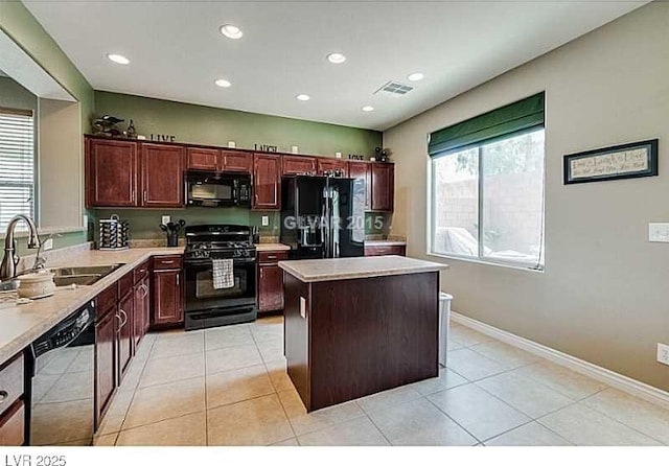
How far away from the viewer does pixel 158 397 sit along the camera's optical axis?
2.27m

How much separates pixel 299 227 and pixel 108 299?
2.43 metres

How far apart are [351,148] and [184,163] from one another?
2618 millimetres

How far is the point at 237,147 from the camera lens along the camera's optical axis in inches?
177

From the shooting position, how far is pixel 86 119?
352 centimetres

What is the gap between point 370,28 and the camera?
2.54 m

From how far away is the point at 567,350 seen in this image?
279 centimetres

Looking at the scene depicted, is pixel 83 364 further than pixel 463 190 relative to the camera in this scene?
No

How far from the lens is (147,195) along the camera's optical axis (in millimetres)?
3834

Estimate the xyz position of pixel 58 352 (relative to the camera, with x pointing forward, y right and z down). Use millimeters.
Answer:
(1374, -1191, 515)

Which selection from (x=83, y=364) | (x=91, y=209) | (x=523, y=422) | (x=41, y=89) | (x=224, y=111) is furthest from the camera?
(x=224, y=111)

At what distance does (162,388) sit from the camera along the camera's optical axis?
2408mm

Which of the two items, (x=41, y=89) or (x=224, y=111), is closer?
(x=41, y=89)

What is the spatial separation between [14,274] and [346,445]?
2193 mm

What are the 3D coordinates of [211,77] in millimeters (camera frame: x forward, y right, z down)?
(3457, -1331, -1682)

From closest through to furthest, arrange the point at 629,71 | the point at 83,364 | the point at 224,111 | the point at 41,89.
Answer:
the point at 83,364, the point at 629,71, the point at 41,89, the point at 224,111

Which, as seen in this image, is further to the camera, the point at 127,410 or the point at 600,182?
the point at 600,182

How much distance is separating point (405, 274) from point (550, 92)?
2.20 meters

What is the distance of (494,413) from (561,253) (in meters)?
1.57

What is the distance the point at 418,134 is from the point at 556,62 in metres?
1.96

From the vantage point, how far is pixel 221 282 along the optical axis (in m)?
3.70

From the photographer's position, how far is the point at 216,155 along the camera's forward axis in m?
4.12

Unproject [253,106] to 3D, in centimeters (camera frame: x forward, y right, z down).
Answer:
(433, -110, -172)
